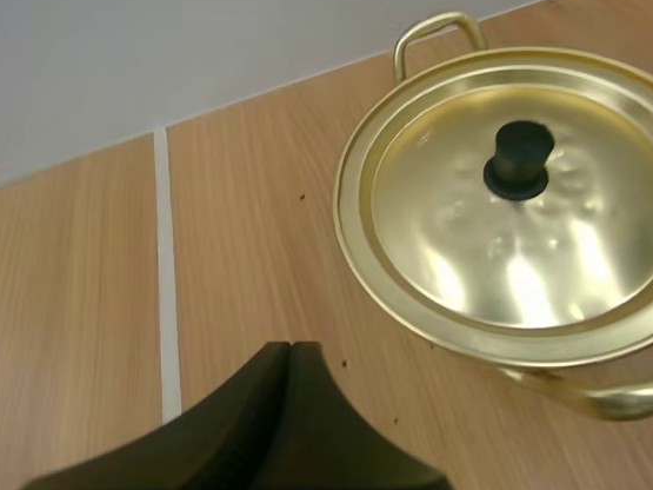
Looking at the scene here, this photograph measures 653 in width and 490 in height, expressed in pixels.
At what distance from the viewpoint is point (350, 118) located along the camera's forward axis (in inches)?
13.73

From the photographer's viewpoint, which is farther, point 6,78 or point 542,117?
point 6,78

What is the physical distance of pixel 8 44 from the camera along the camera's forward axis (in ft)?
1.012

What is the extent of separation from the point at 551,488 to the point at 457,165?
0.157 m

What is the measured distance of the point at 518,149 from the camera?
18.2 centimetres

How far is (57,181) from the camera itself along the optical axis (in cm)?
39.3

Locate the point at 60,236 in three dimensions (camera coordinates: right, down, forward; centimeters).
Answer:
(-20.8, -0.7, 36.2)

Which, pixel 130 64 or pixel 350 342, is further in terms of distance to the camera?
pixel 130 64

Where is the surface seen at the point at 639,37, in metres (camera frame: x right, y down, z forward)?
(0.226, -0.150, 0.320)

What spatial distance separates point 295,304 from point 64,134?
256 mm

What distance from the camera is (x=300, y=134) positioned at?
352mm

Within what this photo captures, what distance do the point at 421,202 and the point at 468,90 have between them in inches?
3.02

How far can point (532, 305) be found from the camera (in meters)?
0.180

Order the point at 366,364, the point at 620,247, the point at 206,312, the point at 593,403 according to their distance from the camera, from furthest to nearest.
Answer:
the point at 206,312
the point at 366,364
the point at 620,247
the point at 593,403

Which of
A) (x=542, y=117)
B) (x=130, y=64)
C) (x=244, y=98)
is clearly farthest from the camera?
(x=244, y=98)

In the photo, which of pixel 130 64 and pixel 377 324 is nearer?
pixel 377 324

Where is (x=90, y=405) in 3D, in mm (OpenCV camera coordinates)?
(-146, 99, 285)

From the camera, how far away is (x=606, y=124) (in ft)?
0.694

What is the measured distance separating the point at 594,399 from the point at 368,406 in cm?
12.4

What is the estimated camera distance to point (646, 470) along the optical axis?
0.202 metres

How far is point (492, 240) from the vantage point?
0.193m

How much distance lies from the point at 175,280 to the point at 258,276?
0.197ft

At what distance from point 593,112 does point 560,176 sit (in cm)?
4.7
